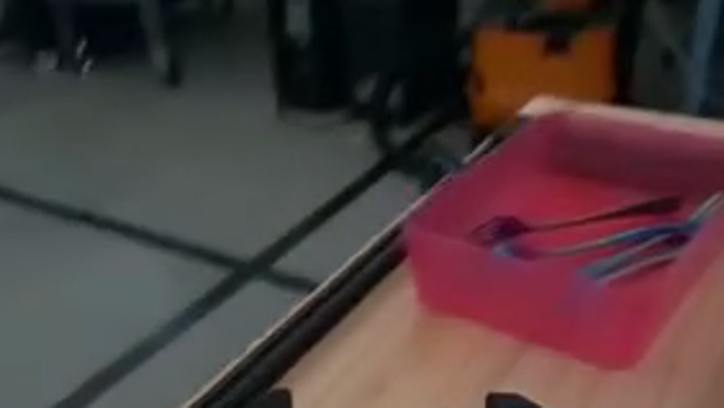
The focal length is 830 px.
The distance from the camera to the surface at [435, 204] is 632 millimetres.
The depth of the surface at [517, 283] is 552 millimetres.
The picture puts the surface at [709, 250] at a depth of 619 millimetres.
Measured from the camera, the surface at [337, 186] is 2704 millimetres away.
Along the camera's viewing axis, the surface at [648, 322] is 527 millimetres out.
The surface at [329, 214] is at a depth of 2545 millimetres.
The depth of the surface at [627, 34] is 2764 millimetres.
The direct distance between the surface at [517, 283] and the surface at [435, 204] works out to 107 millimetres.
